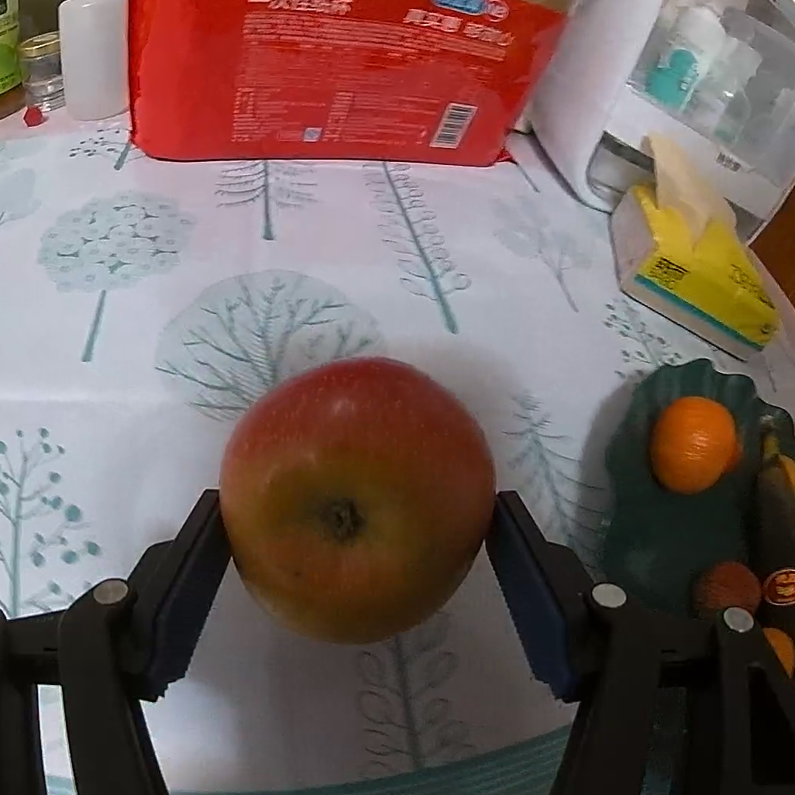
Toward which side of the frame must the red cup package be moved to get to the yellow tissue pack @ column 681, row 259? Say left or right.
right

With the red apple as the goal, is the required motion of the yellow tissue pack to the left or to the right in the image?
left

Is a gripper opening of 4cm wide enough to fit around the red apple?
no

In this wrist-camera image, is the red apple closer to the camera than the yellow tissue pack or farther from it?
closer

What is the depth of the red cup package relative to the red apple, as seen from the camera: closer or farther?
farther

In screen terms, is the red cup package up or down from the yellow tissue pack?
up

